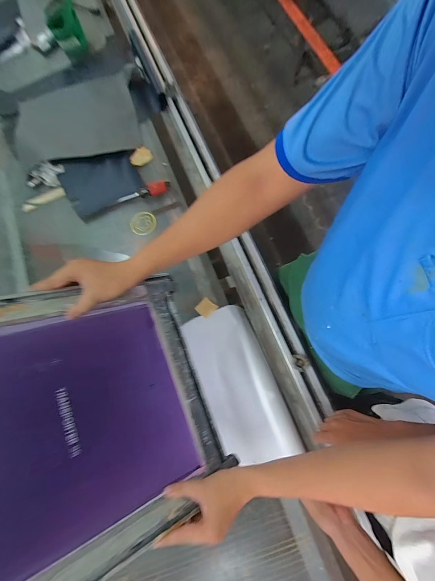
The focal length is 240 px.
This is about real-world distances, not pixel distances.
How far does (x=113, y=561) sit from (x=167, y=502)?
0.08m

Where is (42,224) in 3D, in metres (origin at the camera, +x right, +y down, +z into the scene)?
(-0.579, -0.209, 0.813)

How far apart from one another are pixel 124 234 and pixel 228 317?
424 mm

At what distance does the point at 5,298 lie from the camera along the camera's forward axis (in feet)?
1.13

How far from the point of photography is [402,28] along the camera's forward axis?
19.8 cm

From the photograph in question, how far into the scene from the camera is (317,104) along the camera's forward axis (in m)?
0.26

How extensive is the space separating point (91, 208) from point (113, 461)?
2.496 ft

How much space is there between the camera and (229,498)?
0.31m

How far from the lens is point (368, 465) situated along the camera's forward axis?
29.9 centimetres

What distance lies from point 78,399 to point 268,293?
48.5cm

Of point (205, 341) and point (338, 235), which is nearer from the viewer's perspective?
point (338, 235)

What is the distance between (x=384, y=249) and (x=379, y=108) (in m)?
0.13

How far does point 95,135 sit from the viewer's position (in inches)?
43.60

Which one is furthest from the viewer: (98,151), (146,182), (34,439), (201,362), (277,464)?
(98,151)

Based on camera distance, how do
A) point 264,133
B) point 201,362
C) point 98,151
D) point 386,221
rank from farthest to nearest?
point 264,133
point 98,151
point 201,362
point 386,221

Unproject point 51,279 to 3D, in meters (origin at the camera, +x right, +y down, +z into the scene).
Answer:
(-0.251, -0.014, 0.363)

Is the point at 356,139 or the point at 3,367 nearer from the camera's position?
the point at 356,139

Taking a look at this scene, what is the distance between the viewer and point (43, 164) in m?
0.83

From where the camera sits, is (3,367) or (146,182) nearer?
(3,367)

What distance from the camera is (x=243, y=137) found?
1.66 meters

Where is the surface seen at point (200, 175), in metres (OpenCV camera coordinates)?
(-0.054, -0.360, 0.803)

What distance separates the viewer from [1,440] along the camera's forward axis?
0.29 m

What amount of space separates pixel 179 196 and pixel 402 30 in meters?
0.65
